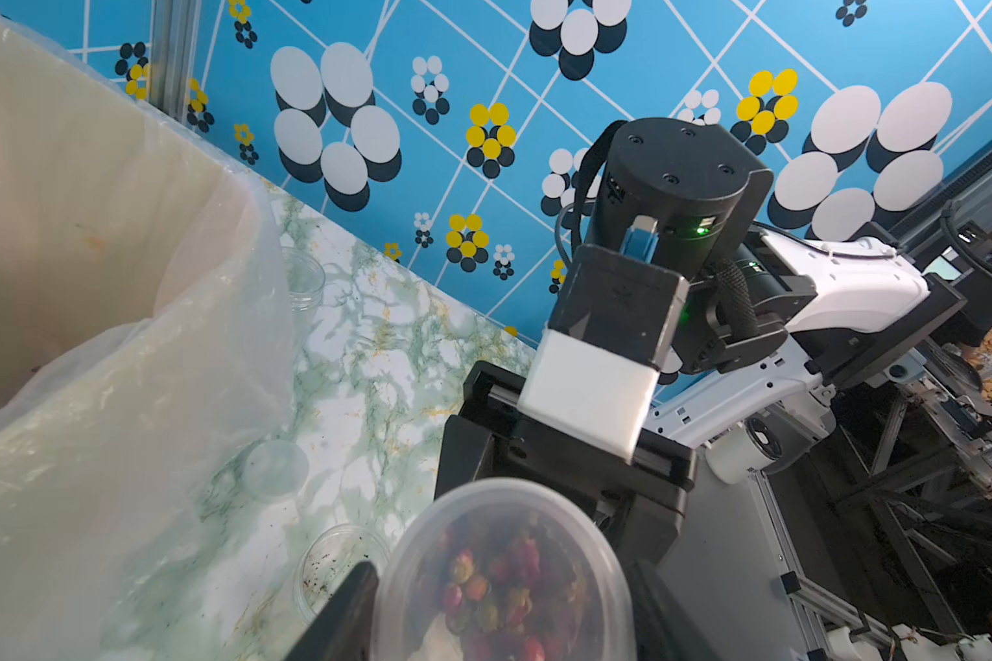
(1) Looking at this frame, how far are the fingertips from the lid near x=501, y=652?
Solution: 1.4 centimeters.
